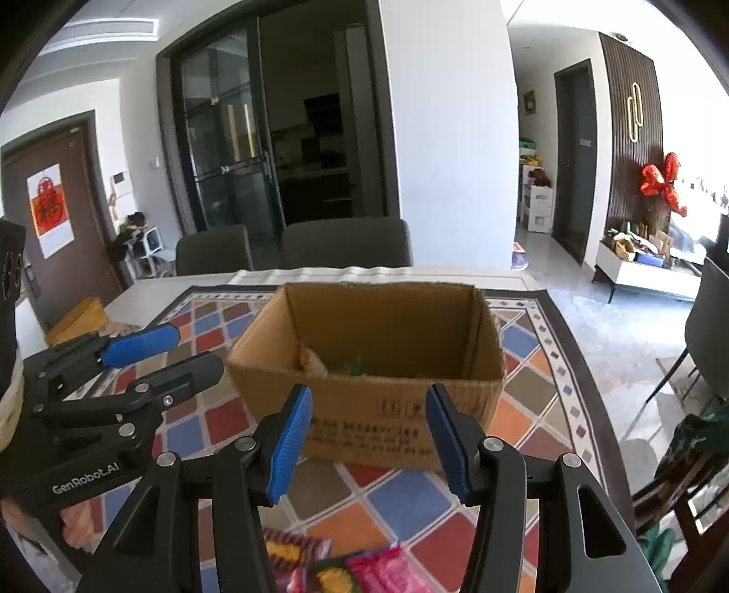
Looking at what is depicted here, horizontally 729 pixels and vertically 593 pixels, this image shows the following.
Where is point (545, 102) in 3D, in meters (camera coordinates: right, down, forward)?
(2.183, -2.614, 2.193)

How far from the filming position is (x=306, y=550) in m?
0.192

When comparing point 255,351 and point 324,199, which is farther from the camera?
point 324,199

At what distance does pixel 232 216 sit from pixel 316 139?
6.619 ft

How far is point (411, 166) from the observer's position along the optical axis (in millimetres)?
1196

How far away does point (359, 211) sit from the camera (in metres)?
1.633

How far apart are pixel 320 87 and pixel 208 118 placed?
78.44 inches

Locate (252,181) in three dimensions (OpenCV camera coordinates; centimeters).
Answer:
(-72.2, -82.7, 150.6)

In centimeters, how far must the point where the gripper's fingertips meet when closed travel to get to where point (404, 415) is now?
9.0

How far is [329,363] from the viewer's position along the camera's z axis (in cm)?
38.7

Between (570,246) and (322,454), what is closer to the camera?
(322,454)

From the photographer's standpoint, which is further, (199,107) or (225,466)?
(199,107)

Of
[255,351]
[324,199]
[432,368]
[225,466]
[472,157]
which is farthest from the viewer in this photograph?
[324,199]

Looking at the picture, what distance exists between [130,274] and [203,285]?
1735 mm

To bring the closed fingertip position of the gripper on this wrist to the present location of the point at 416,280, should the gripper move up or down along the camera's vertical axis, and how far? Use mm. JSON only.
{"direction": "up", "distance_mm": 112}

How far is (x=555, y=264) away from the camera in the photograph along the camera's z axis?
2251 millimetres

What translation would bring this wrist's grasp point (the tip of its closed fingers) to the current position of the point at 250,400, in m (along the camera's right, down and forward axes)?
(-0.112, 0.044, 0.110)

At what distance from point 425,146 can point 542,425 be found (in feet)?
4.095

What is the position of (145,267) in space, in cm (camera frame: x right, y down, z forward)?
(-177.2, -36.9, 168.7)

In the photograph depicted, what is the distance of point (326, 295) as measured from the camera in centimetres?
33.0

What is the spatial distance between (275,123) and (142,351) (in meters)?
3.823

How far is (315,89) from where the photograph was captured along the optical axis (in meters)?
2.554

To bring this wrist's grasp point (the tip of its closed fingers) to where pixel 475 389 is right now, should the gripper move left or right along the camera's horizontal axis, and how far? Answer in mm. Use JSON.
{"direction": "right", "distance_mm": 72}

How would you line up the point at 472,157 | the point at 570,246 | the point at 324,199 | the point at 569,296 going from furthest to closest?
the point at 324,199 > the point at 570,246 > the point at 569,296 > the point at 472,157

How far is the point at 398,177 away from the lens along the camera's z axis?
123.8 cm

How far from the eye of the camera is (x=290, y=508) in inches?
9.45

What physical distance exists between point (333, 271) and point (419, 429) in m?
0.547
